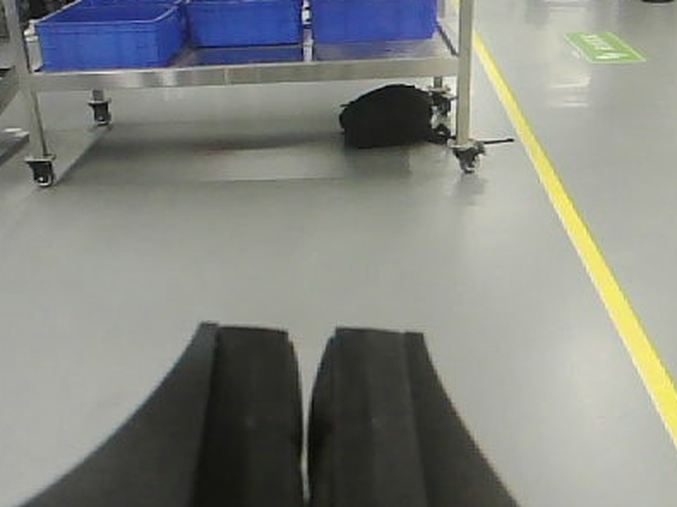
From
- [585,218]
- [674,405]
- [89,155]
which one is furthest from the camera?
[89,155]

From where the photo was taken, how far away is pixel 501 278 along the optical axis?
211.2 centimetres

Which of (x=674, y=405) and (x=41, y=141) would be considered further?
(x=41, y=141)

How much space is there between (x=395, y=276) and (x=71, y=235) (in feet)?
3.12

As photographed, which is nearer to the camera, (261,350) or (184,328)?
(261,350)

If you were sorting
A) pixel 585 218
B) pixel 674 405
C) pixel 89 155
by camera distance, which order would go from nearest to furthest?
pixel 674 405
pixel 585 218
pixel 89 155

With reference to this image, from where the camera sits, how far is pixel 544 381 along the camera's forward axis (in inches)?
67.98

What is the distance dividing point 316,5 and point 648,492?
1.93 metres

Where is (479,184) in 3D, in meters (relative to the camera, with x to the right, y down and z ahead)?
(0.437, -0.217, 2.651)

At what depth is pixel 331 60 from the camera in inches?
102.22

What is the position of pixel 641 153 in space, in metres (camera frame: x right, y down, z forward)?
(1.003, -0.336, 2.871)

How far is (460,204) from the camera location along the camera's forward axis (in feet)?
8.25

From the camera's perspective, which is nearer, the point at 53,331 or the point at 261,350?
the point at 261,350

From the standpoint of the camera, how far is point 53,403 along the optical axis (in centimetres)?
168.5

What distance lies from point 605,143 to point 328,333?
5.033 feet

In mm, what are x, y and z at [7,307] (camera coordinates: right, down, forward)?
(-805, 132, 2041)

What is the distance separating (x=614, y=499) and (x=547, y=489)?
0.10 meters

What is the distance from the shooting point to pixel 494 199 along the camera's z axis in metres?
2.54

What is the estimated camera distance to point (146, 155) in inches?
116.75

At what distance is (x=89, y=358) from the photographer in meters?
1.82

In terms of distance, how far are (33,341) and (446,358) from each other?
918 millimetres

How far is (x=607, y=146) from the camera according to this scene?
293.3cm

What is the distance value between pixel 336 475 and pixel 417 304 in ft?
6.32
